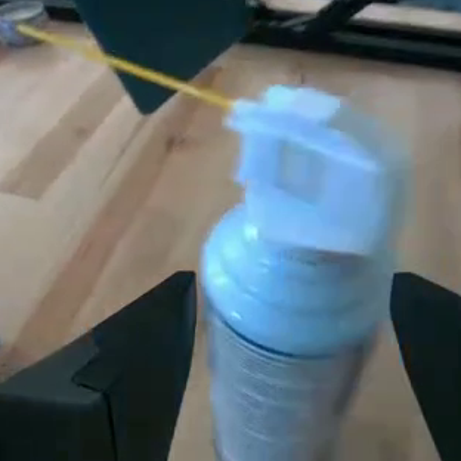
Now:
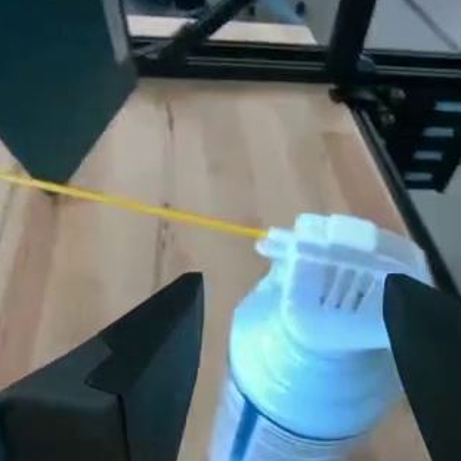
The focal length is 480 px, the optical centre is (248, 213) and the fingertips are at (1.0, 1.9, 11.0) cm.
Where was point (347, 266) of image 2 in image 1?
[301, 140]
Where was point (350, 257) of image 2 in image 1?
[304, 129]
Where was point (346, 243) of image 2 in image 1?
[302, 113]
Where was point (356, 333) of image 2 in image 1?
[324, 231]
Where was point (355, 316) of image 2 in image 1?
[317, 210]
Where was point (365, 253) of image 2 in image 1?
[319, 125]
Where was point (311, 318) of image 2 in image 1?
[269, 205]
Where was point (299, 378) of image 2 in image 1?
[268, 285]
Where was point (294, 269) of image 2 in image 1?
[252, 143]
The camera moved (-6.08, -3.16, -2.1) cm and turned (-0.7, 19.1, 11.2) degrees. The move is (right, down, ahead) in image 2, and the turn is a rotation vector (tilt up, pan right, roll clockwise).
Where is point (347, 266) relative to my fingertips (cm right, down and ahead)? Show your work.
Match in image 1: (301, 140)
Lens distortion: small
Without the rotation = (301, 140) rotated by (0.7, -19.1, -11.2) degrees = (123, 139)
Disparity in x = 123 - 347 = -224 px
Pixels from centre = 123 - 248 = -125 px
Depth = (focal length * move right - pixels from centre * move ahead) / disparity = (480 * (-6.08) - (-125) * (-2.1)) / (-224) = (-2918.4 - 262.5) / (-224) = -3180.9 / (-224) = 14.2 cm
Right of the camera = (x - centre x) * depth / focal length = (347 - 248) * 14.2 / 480 = 2.9 cm
Down from the camera = (y - centre y) * depth / focal length = (266 - 213) * 14.2 / 480 = 1.6 cm
Offset = (right, down, depth) - fingertips = (2.9, 1.6, 14.2) - (1.0, 1.9, 11.0) = (1.9, -0.3, 3.2) cm
Between the fingers? no
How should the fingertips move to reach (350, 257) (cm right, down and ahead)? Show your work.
Match in image 1: (304, 129)
Lens distortion: small
Without the rotation = (304, 129) rotated by (0.7, -19.1, -11.2) degrees = (124, 127)
Disparity in x = 124 - 350 = -226 px
Pixels from centre = 124 - 248 = -124 px
Depth = (focal length * move right - pixels from centre * move ahead) / disparity = (480 * (-6.08) - (-124) * (-2.1)) / (-226) = (-2918.4 - 260.4) / (-226) = -3178.8 / (-226) = 14.1 cm
Right of the camera = (x - centre x) * depth / focal length = (350 - 248) * 14.1 / 480 = 3.0 cm
Down from the camera = (y - centre y) * depth / focal length = (257 - 213) * 14.1 / 480 = 1.3 cm
Offset = (right, down, depth) - fingertips = (3.0, 1.3, 14.1) - (1.0, 1.9, 11.0) = (2.0, -0.6, 3.1) cm
Between the fingers? no
